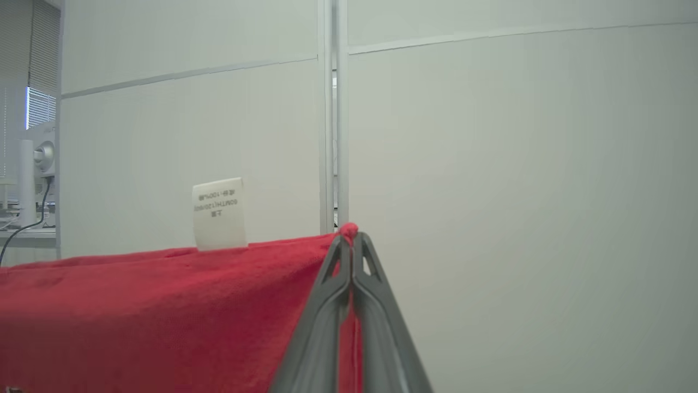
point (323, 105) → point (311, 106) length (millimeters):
32
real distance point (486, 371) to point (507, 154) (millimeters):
499
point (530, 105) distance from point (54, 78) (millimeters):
1512
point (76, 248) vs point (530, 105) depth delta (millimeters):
293
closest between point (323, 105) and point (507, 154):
point (507, 154)
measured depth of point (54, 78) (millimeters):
905
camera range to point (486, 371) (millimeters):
614
